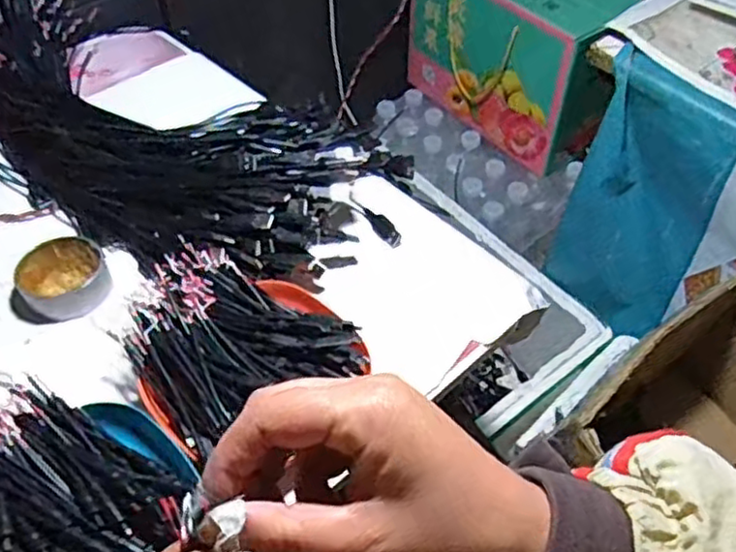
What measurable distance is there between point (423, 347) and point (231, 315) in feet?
0.472

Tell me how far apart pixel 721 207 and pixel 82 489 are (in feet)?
2.162

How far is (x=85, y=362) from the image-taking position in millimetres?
514

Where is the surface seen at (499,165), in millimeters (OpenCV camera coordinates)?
(210, -175, 1096)

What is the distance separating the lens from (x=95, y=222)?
1.980 feet

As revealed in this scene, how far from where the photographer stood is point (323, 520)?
0.245 meters

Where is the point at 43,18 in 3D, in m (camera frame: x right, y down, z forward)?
(-0.324, -0.258, 0.734)

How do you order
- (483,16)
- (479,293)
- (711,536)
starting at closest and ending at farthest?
1. (711,536)
2. (479,293)
3. (483,16)

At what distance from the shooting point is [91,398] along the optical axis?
49.5 cm

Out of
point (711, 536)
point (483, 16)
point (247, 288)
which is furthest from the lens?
point (483, 16)

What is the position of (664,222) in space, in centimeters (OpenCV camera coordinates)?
(34.9, -6.3, 79.5)

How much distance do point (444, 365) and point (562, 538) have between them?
0.253 metres

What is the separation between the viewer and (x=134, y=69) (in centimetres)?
76.4

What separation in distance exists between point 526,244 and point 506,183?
4.66 inches

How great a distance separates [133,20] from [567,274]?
0.614 m

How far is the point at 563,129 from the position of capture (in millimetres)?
996

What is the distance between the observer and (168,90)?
753 mm

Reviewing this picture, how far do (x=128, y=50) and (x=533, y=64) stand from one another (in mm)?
520

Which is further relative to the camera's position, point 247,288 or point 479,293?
point 479,293

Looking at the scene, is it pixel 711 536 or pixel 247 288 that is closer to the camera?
pixel 711 536

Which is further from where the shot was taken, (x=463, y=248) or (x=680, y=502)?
(x=463, y=248)

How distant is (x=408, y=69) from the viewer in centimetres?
118.5

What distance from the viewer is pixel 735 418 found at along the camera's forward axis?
77.2 cm
